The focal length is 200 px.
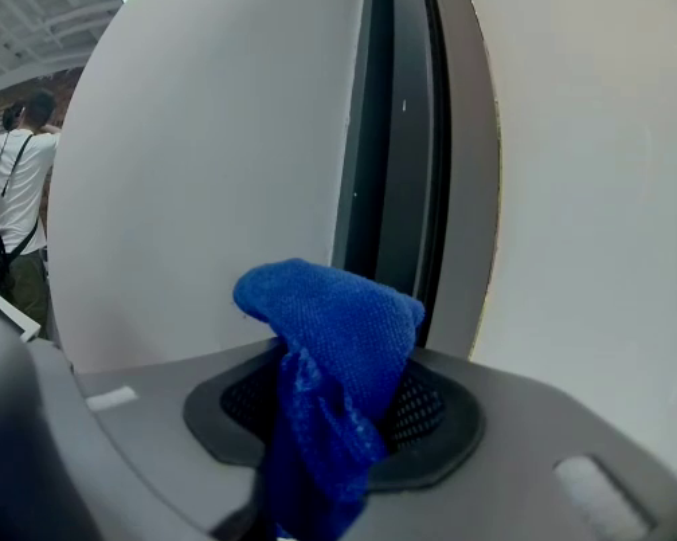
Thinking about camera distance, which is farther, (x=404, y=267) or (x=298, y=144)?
(x=298, y=144)

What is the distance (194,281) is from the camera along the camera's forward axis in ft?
0.49

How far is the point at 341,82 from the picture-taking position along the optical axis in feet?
0.49

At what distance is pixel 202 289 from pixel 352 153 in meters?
0.17

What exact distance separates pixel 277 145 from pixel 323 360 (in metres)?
0.16

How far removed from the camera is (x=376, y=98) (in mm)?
127

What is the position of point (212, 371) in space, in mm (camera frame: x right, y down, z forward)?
(-46, 38, 66)

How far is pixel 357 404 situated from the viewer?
83mm

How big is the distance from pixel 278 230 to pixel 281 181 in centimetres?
4.1

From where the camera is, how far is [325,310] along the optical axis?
81mm

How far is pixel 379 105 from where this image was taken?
12.9 cm

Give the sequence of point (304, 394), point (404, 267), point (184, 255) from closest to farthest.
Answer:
point (304, 394) → point (404, 267) → point (184, 255)

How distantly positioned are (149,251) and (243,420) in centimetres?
15.1

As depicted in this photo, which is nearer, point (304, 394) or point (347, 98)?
point (304, 394)

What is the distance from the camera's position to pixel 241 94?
0.12m

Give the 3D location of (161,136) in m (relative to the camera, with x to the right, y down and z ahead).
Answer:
(-0.148, -0.106, 0.113)

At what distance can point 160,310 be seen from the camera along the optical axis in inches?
5.68

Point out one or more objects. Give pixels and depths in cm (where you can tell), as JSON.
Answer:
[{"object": "person", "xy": [22, 193]}, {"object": "blue cloth", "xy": [328, 373], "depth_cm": 8.4}]
